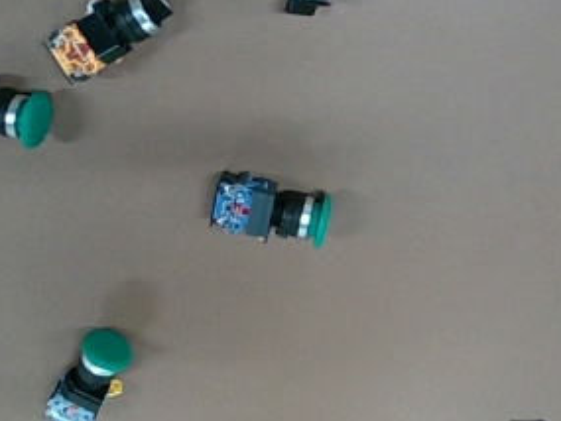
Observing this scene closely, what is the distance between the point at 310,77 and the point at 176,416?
29.2cm

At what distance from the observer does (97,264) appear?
0.56 metres

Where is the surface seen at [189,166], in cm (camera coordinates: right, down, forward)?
(-6.1, -3.1, 53.0)

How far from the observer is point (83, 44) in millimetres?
473

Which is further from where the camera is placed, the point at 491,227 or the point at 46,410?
the point at 46,410

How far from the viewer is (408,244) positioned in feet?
1.78

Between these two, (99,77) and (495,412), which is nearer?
(99,77)

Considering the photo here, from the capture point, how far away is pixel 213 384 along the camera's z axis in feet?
1.98

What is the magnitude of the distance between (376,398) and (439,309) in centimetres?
9.1

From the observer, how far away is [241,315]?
57.5 cm

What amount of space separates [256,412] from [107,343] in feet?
0.43

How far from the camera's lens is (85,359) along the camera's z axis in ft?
1.84

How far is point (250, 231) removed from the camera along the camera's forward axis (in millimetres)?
515

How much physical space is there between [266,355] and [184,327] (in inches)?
2.58

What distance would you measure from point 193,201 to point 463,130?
0.19 metres

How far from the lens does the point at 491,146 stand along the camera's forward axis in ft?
1.67

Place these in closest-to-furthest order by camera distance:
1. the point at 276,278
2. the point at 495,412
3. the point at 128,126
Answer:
the point at 128,126
the point at 276,278
the point at 495,412

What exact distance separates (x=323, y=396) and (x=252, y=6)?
0.30 meters

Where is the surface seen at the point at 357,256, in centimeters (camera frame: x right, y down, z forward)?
(5.6, 3.3, 55.0)

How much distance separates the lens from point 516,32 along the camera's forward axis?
18.82 inches

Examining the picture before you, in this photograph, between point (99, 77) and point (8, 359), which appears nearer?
point (99, 77)

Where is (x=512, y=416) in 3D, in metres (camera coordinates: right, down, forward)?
(0.183, 0.161, 0.598)

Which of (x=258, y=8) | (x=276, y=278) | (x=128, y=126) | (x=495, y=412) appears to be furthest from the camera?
(x=495, y=412)
